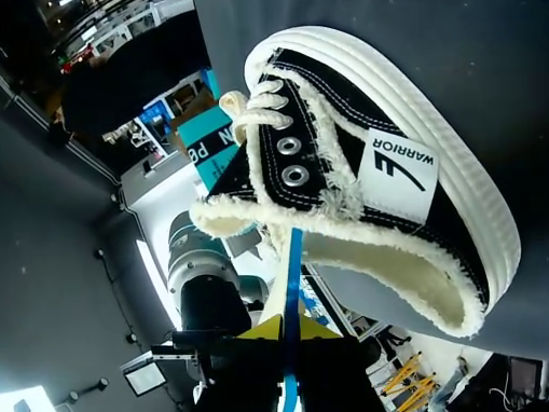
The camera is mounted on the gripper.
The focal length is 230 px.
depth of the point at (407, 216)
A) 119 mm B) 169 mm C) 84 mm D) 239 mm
C
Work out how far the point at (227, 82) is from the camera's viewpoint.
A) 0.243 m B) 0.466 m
B
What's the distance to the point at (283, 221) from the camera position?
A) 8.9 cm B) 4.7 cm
A
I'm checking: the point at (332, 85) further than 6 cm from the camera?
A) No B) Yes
B
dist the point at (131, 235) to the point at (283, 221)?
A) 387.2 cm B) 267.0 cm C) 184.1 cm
A
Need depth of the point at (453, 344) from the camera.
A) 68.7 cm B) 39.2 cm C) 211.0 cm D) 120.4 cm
D
